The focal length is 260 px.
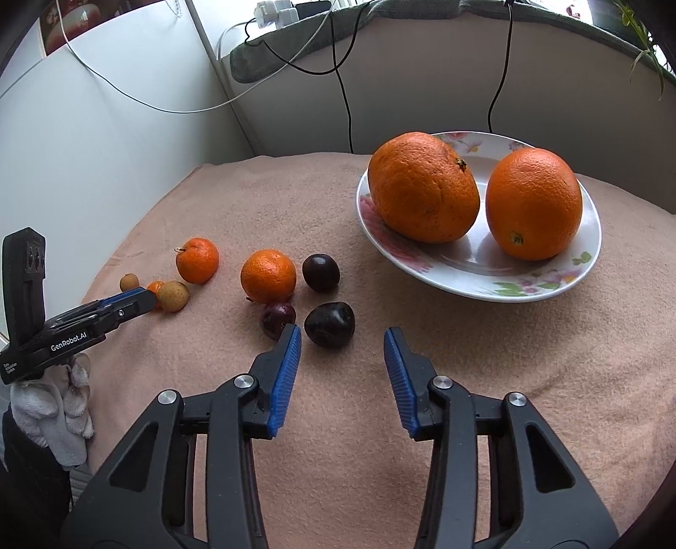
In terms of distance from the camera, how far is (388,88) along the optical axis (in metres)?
0.317

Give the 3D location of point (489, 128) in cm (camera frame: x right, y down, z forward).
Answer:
(20.7, -19.2, 27.9)

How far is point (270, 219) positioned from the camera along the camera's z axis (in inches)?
9.37

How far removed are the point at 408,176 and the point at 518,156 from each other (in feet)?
0.229

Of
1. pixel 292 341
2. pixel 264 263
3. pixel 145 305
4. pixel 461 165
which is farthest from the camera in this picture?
pixel 145 305

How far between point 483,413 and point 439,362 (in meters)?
0.057

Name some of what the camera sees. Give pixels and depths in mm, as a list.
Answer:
- mandarin (268, 276): 153 mm
- dark plum (329, 324): 130 mm
- flowered plate (456, 274): 127 mm

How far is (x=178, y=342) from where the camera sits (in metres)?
0.171

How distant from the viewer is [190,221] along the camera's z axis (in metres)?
0.291

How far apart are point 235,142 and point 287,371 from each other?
551 millimetres

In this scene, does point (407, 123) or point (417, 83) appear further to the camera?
point (407, 123)

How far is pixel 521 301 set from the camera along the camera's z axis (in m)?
0.096

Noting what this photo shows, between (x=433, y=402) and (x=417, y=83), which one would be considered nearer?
(x=433, y=402)

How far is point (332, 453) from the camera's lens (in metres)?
0.102

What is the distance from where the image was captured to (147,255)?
27.8 cm

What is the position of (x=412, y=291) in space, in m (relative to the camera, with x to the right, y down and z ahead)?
(0.044, 0.015, 0.152)

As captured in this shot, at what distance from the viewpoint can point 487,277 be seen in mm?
123

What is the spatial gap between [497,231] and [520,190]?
2.8cm
